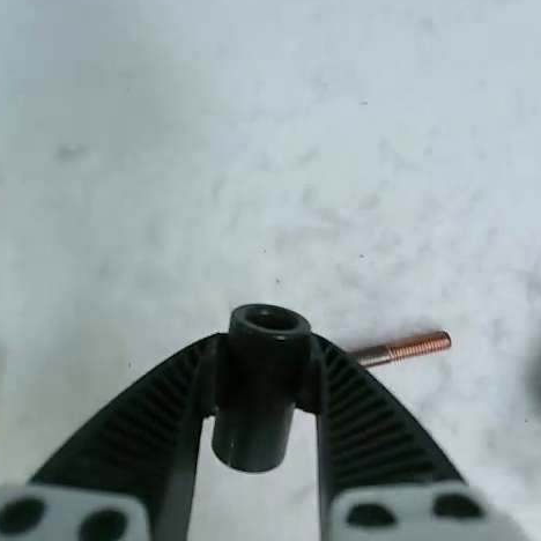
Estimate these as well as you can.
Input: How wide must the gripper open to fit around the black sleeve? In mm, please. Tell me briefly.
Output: Maybe 20 mm.
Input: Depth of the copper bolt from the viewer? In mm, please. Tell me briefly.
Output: It's roughly 240 mm from the lens.
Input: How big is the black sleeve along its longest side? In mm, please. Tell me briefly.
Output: It comes to about 41 mm.
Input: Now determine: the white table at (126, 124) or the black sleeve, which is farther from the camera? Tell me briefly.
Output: My answer is the white table.
